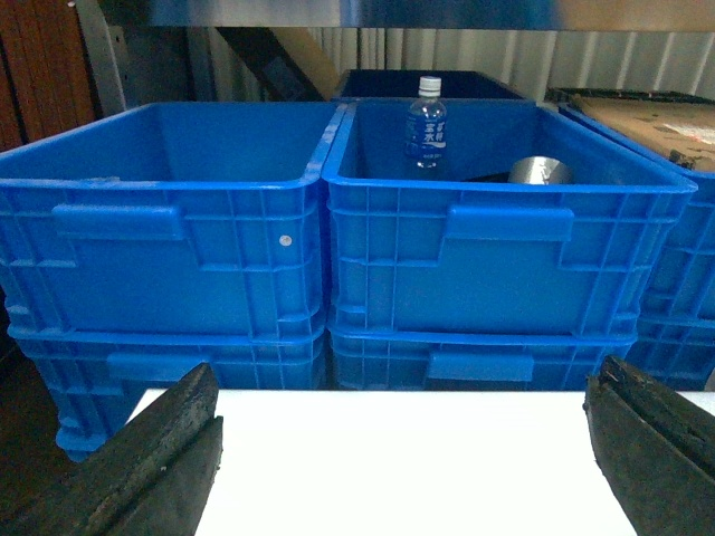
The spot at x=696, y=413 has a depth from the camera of 0.079 m.
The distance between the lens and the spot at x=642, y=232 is 0.386 m.
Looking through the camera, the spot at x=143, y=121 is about 0.659 m away.
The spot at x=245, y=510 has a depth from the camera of 0.344 m.
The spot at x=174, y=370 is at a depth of 0.442 m.
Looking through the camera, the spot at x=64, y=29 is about 0.808 m away.
